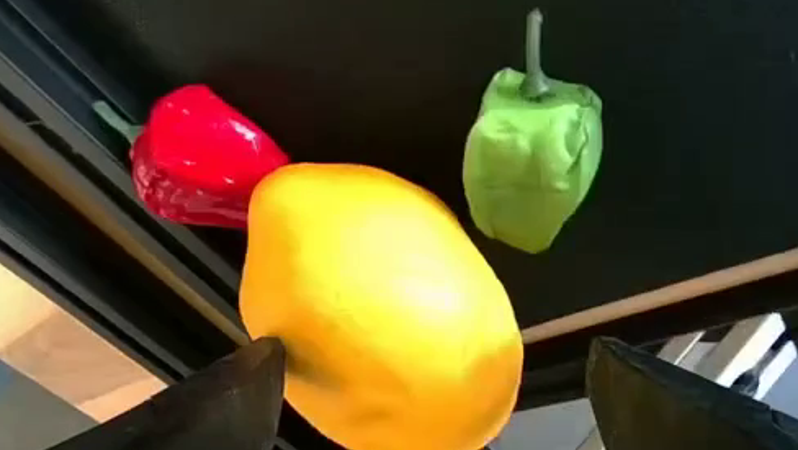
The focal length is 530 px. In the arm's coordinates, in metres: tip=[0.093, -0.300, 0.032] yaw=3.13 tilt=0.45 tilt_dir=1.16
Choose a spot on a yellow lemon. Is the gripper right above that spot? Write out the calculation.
Yellow lemon: pixel (383, 311)
Going straight down, the gripper lands at: (420, 358)
Gap right in the picture ≈ -0.007 m
Gap up in the picture ≈ 0.012 m
Picture right, in the arm's axes = (cos(yaw), sin(yaw)) = (cos(3.13), sin(3.13)) = (-1.000, 0.012)
Picture up, in the arm's axes = (-sin(yaw), cos(yaw)) = (-0.012, -1.000)
Move = gap right × picture right + gap up × picture up = -0.007 × (-1.000, 0.012) + 0.012 × (-0.012, -1.000) = (0.007, -0.012) m
Goal = tip + move = (0.093, -0.300) + (0.007, -0.012) = (0.100, -0.312) m
Length of the move = √(0.007² + (-0.012)²) = 0.014 m
Lined up (within 0.02 m)? 0.014 < 0.02, so yes
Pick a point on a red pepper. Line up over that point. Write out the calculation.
Red pepper: pixel (195, 161)
Going straight down, the gripper lands at: (420, 358)
Gap right in the picture ≈ -0.058 m
Gap up in the picture ≈ 0.021 m
Picture right, in the arm's axes = (cos(yaw), sin(yaw)) = (cos(3.13), sin(3.13)) = (-1.000, 0.012)
Picture up, in the arm's axes = (-sin(yaw), cos(yaw)) = (-0.012, -1.000)
Move = gap right × picture right + gap up × picture up = -0.058 × (-1.000, 0.012) + 0.021 × (-0.012, -1.000) = (0.058, -0.022) m
Goal = tip + move = (0.093, -0.300) + (0.058, -0.022) = (0.151, -0.322) m
Length of the move = √(0.058² + (-0.022)²) = 0.062 m
Lined up before moving (within 0.02 m)? 0.062 ≥ 0.02, so no
